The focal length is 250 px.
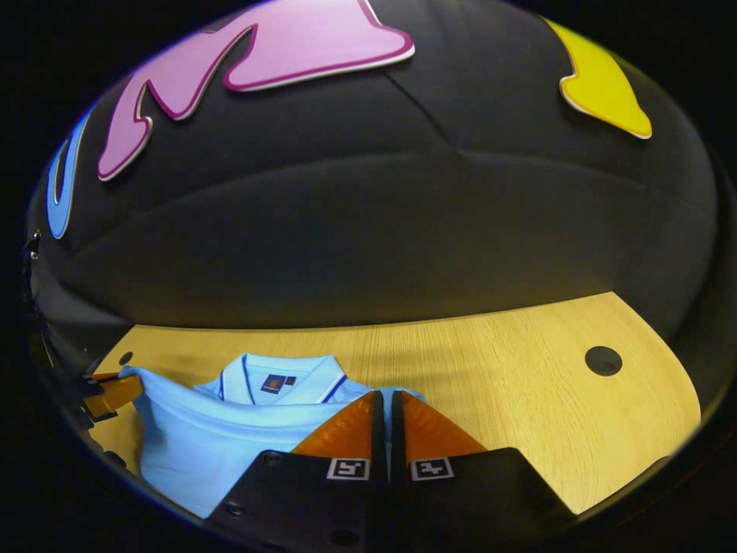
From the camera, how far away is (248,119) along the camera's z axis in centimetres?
14.1

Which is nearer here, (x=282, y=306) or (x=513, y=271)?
(x=513, y=271)

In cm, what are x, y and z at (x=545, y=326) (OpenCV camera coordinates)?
(23.1, 7.4, 25.4)

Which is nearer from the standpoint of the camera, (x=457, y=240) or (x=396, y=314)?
(x=457, y=240)

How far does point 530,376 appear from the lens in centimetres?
19.4

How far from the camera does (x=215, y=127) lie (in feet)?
0.457

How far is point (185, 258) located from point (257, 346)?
177mm

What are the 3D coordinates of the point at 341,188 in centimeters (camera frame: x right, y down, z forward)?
(-2.3, -8.2, 19.0)

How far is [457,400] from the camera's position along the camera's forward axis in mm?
196

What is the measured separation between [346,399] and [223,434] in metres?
0.147

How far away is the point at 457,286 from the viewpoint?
266 millimetres

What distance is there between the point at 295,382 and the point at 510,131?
0.367 metres

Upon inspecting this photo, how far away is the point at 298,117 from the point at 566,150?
241mm

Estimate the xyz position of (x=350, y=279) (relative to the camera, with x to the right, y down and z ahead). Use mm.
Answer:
(-19, 4, 263)

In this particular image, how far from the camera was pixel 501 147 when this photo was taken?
6.17 inches

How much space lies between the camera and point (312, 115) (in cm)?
14.6

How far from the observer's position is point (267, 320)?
0.325 metres

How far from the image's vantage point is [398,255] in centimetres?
23.8

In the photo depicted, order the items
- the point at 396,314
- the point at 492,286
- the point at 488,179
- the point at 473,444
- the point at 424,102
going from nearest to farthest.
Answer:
the point at 473,444 → the point at 424,102 → the point at 488,179 → the point at 492,286 → the point at 396,314

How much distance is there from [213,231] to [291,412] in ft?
0.720

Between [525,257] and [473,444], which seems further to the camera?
[525,257]

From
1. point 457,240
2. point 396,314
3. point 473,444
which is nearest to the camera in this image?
point 473,444

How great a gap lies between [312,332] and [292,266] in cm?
13.8
